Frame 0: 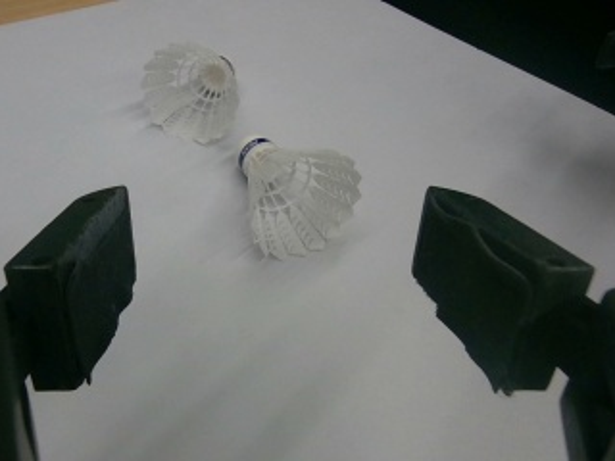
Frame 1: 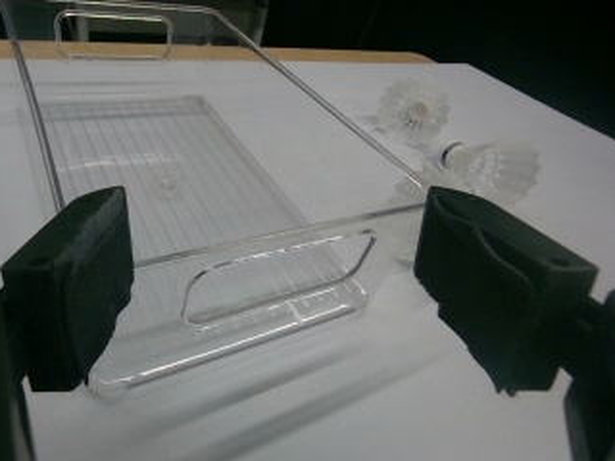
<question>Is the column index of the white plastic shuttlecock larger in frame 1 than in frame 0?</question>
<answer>yes</answer>
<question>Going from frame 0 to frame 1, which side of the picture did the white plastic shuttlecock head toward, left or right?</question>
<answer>right</answer>
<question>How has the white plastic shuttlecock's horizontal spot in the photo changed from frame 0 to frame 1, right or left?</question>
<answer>right</answer>
